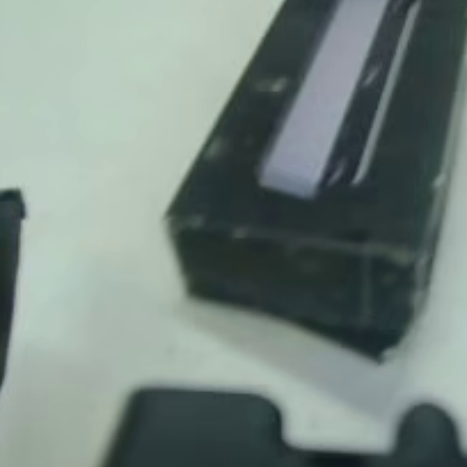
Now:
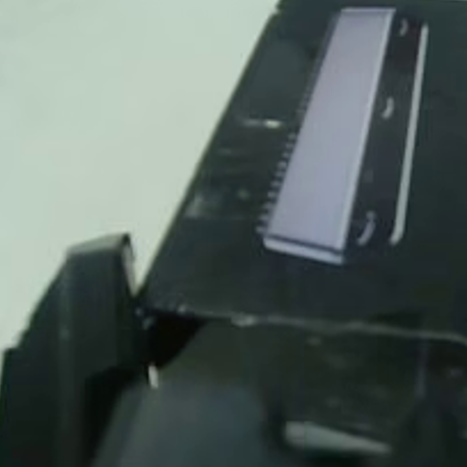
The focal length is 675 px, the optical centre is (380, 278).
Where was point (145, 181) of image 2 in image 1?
[79, 59]
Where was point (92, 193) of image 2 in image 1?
[23, 58]
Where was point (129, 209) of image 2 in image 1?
[60, 81]
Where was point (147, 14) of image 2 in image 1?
out of view
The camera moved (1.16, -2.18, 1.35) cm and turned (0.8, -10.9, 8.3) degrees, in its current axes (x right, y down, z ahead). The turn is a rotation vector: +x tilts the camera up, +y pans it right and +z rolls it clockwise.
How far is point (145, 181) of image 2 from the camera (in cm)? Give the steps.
Match in image 1: (79, 59)
Lens distortion: small
Corrected for the turn = (79, 59) rotated by (-0.8, 10.9, -8.3) degrees = (198, 117)
Disparity in y = 117 - 181 = -64 px
Pixels from centre = 117 - 278 = -161 px
Depth = (focal length × move down - pixels from centre × move ahead) / disparity = (675 × (-2.18) - (-161) × 1.35) / (-64) = (-1471.5 - (-217.35)) / (-64) = -1254.15 / (-64) = 19.6 cm
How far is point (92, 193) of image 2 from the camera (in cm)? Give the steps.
Match in image 1: (23, 58)
Lens distortion: small
Corrected for the turn = (23, 58) rotated by (-0.8, 10.9, -8.3) degrees = (150, 126)
Disparity in y = 126 - 193 = -67 px
Pixels from centre = 126 - 278 = -152 px
Depth = (focal length × move down - pixels from centre × move ahead) / disparity = (675 × (-2.18) - (-152) × 1.35) / (-67) = (-1471.5 - (-205.2)) / (-67) = -1266.3 / (-67) = 18.9 cm
